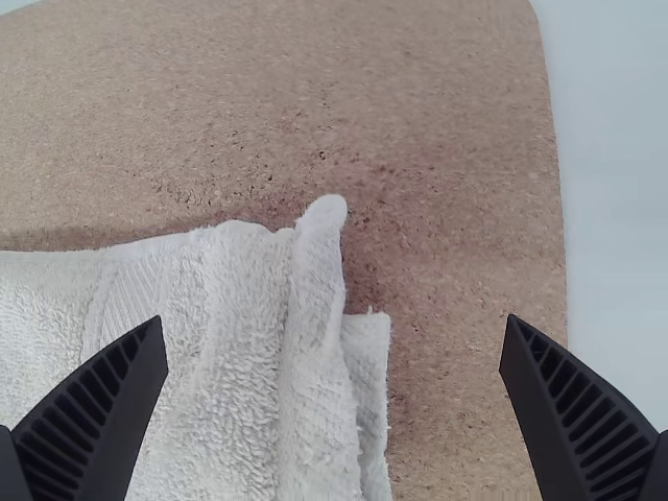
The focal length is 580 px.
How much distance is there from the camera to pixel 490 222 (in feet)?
0.554

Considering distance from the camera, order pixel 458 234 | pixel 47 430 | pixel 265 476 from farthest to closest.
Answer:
pixel 458 234 → pixel 265 476 → pixel 47 430

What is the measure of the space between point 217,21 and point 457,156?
10.5cm

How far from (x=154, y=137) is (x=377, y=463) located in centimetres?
13.0

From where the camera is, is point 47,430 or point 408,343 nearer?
point 47,430

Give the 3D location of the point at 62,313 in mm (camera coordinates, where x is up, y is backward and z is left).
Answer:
(-16, -168, 92)

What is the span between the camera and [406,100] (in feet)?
0.595

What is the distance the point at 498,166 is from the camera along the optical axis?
0.173 meters

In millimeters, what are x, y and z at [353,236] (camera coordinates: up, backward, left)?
(8, -172, -4)

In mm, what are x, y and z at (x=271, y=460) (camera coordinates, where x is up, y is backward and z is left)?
(-54, -149, 19)

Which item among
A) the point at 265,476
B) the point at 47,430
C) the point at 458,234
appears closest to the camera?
the point at 47,430

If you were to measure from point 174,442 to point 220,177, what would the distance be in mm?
85

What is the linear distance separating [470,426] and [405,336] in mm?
33

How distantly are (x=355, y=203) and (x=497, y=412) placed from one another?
76mm

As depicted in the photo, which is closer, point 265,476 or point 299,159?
point 265,476

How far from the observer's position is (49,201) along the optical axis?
18.7cm

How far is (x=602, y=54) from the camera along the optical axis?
18.2 cm

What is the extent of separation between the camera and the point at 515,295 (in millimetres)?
163

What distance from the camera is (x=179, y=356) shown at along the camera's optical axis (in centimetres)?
16.2

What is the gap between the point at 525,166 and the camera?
17.2 cm

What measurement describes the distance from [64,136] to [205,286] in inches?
3.61

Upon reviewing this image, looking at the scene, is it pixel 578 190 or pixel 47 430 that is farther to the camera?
pixel 578 190

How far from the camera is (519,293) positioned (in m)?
0.163
